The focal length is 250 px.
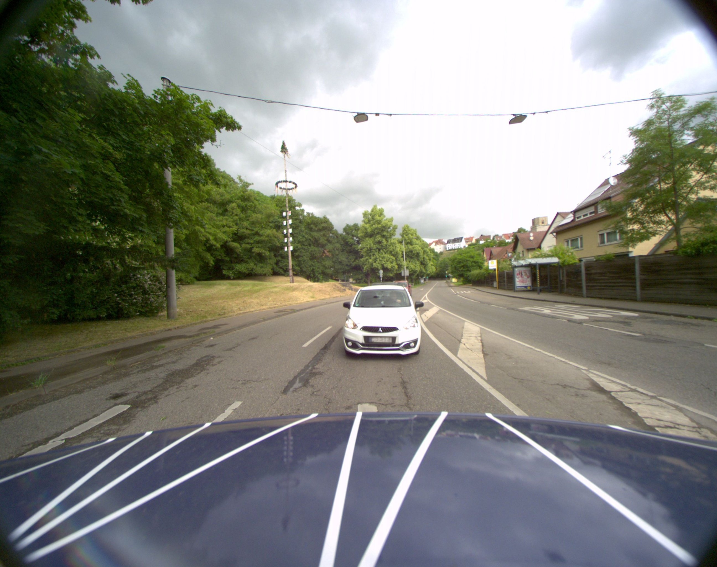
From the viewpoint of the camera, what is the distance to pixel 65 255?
6.53m

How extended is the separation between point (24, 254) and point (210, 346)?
4.61 m

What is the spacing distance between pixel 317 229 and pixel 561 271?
164ft

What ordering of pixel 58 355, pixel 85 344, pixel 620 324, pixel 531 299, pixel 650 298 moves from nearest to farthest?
1. pixel 58 355
2. pixel 85 344
3. pixel 620 324
4. pixel 650 298
5. pixel 531 299

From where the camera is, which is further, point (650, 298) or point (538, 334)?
point (650, 298)

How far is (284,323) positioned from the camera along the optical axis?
11.0 m

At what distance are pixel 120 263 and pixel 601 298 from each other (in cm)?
2063

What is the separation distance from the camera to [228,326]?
10.1 metres

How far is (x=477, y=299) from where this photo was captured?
66.6 feet

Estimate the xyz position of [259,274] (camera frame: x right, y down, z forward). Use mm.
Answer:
(-17114, -2011, 42849)

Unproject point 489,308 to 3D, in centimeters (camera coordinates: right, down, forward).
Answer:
(726, 126, 1412)

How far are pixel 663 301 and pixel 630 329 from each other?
17.0ft

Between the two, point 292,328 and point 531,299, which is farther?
point 531,299

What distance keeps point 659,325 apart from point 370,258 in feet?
127

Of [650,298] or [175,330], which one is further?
[650,298]

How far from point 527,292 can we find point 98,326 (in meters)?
27.6

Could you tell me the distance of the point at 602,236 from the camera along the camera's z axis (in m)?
24.6

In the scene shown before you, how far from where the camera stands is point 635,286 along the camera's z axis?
1151 cm

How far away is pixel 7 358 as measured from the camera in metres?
5.94

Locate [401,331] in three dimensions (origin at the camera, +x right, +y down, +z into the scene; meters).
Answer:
(0.79, 0.85, 4.80)

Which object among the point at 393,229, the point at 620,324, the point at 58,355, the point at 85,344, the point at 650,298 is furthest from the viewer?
the point at 393,229

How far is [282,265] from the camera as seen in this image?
146ft

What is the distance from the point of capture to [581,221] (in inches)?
1053
